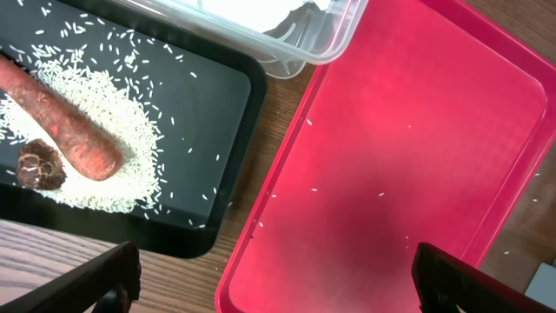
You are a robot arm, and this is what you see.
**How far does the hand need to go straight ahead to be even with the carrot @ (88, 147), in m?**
0.13 metres.

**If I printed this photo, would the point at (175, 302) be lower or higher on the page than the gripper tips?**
Lower.

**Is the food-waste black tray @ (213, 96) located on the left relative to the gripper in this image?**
Yes.

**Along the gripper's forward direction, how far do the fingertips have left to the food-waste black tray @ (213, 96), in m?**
0.19 metres.

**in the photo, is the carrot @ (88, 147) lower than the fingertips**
No.

